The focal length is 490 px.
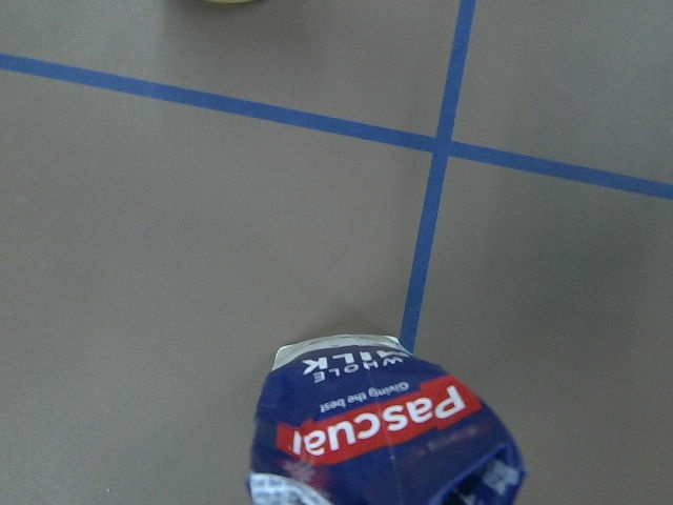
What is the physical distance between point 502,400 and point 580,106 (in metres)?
0.200

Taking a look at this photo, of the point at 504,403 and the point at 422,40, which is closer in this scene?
the point at 504,403

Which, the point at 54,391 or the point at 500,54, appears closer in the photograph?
the point at 54,391

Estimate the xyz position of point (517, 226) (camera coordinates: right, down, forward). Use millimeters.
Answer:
(118, -18, 317)

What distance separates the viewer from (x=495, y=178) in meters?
0.320

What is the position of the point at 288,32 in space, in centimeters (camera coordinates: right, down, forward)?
(-3.2, -14.9, 32.7)

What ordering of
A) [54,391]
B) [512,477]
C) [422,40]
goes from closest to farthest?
1. [512,477]
2. [54,391]
3. [422,40]

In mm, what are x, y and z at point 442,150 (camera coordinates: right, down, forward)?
(69, -68, 321)

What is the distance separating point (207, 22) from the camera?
0.325m

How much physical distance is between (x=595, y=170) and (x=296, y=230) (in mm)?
201

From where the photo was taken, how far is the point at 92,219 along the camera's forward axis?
0.313m

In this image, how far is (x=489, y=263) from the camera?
315mm

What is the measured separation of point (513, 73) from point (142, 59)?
0.248 m

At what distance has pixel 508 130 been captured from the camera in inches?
12.74

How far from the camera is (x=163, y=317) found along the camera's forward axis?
1.009ft

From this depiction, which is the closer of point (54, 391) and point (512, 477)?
point (512, 477)

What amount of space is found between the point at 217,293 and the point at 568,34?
0.292 meters

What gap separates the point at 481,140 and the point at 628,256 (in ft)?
0.398

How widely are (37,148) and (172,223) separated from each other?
10.2 centimetres

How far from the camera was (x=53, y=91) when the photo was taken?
32.1cm

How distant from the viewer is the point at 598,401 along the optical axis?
308 mm

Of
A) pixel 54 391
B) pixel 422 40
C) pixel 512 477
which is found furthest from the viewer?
pixel 422 40

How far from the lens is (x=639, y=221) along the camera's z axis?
1.047ft
